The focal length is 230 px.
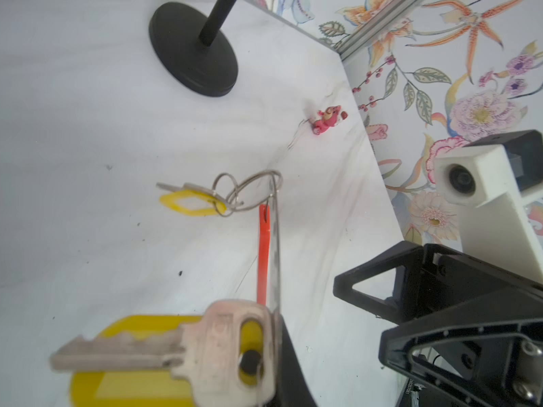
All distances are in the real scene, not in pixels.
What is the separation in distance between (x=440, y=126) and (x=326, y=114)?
14.66 inches

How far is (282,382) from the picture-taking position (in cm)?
6.3

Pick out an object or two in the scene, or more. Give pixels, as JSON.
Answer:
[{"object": "metal key", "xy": [214, 352]}, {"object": "yellow tag", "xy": [143, 388]}]

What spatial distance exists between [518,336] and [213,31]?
346 mm

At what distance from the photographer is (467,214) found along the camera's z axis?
0.16m

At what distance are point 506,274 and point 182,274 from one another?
0.24 meters

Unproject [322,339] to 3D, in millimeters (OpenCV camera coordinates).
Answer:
(69, 174, 318)

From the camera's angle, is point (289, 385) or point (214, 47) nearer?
point (289, 385)

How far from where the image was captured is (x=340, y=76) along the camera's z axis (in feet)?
2.01

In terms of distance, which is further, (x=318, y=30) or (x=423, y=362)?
(x=318, y=30)

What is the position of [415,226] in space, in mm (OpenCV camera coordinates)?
(412, 62, 663)

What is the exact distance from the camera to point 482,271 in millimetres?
145

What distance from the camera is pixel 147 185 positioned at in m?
0.21

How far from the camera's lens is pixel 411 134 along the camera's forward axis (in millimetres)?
633

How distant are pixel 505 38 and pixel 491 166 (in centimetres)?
60.4

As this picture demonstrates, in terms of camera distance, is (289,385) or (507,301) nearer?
(289,385)

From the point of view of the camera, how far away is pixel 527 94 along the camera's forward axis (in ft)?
1.58

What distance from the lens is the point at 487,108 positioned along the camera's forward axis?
52.4 centimetres
